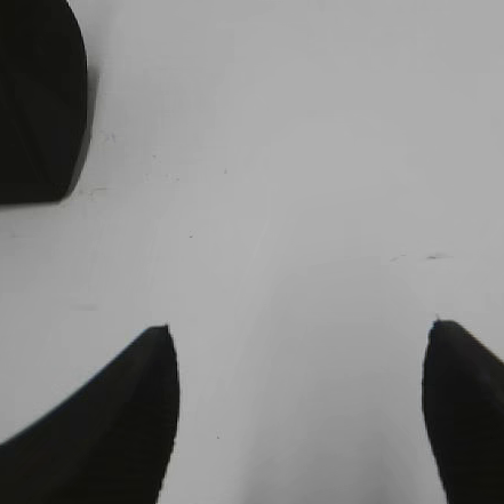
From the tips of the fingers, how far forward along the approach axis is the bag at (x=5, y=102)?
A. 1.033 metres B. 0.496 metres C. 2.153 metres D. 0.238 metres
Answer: D
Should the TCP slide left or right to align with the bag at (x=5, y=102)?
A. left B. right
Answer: A
